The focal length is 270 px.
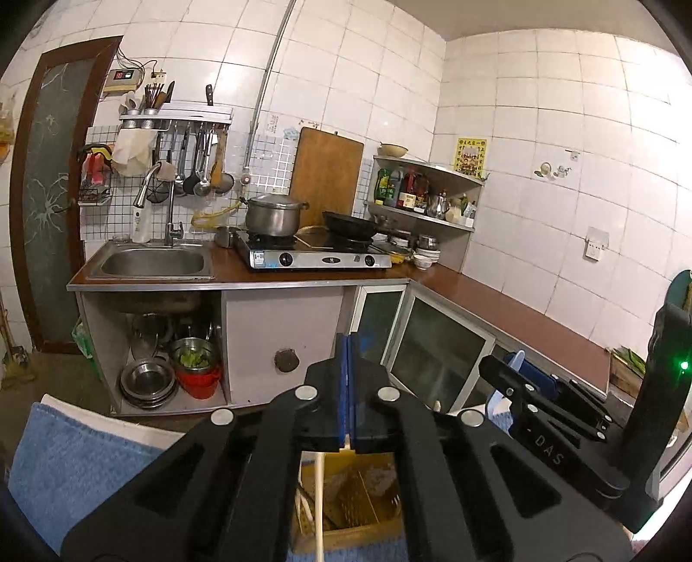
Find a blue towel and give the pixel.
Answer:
[74, 467]

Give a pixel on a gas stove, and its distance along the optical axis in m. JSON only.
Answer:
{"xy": [316, 255], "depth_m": 1.109}

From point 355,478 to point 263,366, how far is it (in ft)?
3.33

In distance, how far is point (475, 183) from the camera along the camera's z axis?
1.51 metres

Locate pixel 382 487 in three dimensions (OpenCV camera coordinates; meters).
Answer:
(0.047, 0.268, 0.256)

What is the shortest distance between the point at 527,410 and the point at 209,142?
1412 mm

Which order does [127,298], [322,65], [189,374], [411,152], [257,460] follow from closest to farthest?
[257,460] → [127,298] → [189,374] → [322,65] → [411,152]

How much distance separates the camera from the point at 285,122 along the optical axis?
127.5 cm

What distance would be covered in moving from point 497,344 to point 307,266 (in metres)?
0.85

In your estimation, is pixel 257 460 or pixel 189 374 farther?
pixel 189 374

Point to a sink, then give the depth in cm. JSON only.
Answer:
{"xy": [152, 262], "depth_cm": 87.0}

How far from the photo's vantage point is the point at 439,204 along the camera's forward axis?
1540 mm

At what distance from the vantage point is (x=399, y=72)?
1.49 meters

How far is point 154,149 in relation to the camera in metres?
0.94

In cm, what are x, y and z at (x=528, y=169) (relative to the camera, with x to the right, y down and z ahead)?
(111.0, -64.8, 125.1)

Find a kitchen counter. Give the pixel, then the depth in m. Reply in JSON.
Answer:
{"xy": [303, 277], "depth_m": 1.047}

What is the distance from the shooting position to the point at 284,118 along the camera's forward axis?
126.4cm

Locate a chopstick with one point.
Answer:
(319, 506)

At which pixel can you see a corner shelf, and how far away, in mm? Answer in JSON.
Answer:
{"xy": [428, 203], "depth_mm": 1632}

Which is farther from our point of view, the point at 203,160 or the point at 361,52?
the point at 361,52

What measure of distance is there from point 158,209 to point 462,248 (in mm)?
1849

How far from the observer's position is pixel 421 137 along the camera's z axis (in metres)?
1.80

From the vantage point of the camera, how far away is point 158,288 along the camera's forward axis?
72.9 centimetres
